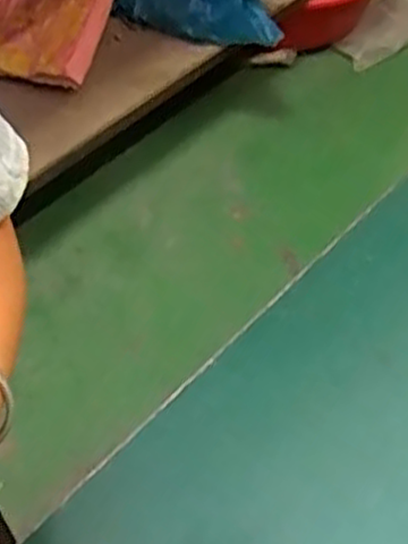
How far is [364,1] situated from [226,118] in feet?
1.301

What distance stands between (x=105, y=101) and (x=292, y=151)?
1.235ft

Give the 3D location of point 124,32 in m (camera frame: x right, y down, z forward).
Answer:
(-0.130, -0.388, 1.319)

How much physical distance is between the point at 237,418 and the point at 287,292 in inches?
3.36

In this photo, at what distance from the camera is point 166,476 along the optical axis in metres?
0.386

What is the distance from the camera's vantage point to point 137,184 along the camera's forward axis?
1.419 meters

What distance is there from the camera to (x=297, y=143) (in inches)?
58.75

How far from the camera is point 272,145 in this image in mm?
1481

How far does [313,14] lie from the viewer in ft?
5.396

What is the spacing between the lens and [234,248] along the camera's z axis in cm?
136.0

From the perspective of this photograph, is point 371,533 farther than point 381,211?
No

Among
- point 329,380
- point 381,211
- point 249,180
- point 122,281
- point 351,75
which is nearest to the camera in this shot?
point 329,380

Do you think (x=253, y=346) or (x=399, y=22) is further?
(x=399, y=22)

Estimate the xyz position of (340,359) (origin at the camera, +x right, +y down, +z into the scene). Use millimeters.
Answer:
(75, 48, 438)

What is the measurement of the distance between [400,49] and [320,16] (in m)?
0.176

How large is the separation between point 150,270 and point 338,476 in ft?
3.044

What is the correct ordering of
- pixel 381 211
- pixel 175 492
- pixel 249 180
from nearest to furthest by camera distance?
pixel 175 492, pixel 381 211, pixel 249 180

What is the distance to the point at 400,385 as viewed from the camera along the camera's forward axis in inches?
17.01

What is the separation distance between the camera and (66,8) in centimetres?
124.4

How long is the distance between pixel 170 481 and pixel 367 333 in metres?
0.142

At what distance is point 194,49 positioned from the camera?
4.181 ft

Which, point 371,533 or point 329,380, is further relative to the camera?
point 329,380

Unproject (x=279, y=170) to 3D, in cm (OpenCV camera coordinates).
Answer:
(13.5, -18.1, 145.5)
